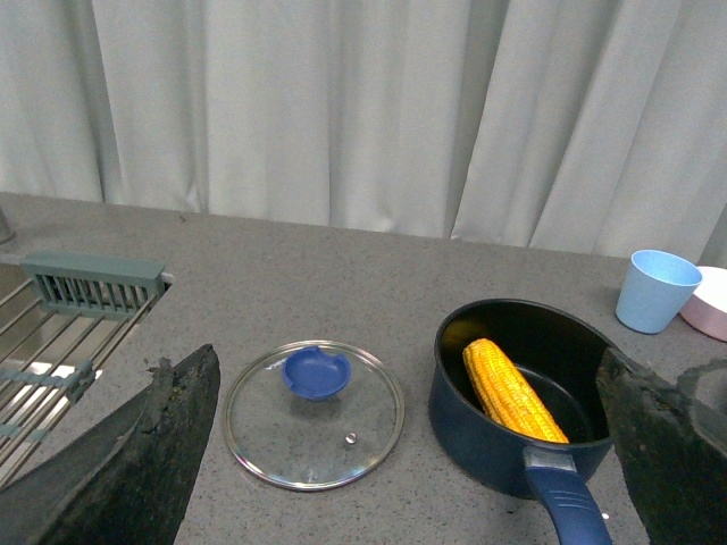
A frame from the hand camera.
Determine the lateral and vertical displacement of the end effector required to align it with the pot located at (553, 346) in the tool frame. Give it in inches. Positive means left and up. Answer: -7.1, -8.5
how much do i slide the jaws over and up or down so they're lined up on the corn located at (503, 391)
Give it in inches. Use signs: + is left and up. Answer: -4.3, -8.2
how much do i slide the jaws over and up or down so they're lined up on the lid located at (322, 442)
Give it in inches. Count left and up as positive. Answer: +1.8, -10.1
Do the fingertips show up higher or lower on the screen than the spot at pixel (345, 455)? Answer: Higher
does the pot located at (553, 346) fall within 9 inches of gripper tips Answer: No
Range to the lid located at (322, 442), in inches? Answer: 15.7
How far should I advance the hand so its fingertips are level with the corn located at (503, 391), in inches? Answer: 8.2
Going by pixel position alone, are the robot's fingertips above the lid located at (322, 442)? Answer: Yes
